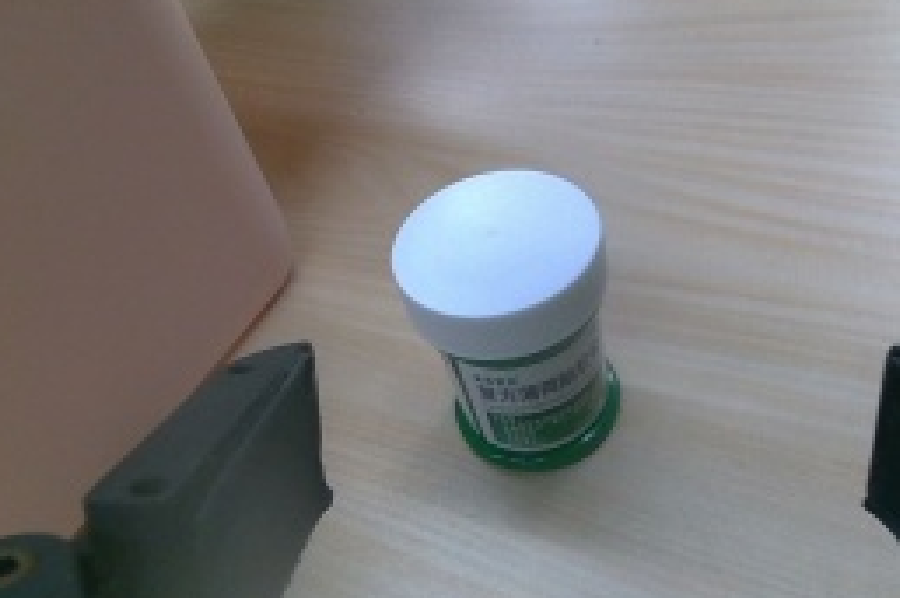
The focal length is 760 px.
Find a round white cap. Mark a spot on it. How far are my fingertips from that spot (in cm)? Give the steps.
Where the fingertips would meet: at (587, 383), depth ≈ 11.2 cm
Round white cap: at (499, 243), depth ≈ 14.0 cm
Forward = object depth - fingertip depth = 14.0 - 11.2 = 2.8 cm
Right of the fingertips ≈ -1.4 cm
Down from the fingertips ≈ -2.4 cm
Straight-line distance = √(forward² + right² + down²) = √(2.8² + (-1.4)² + (-2.4)²) = 3.9 cm
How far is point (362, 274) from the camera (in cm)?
22.0
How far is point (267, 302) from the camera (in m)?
0.217
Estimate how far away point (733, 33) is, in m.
0.267
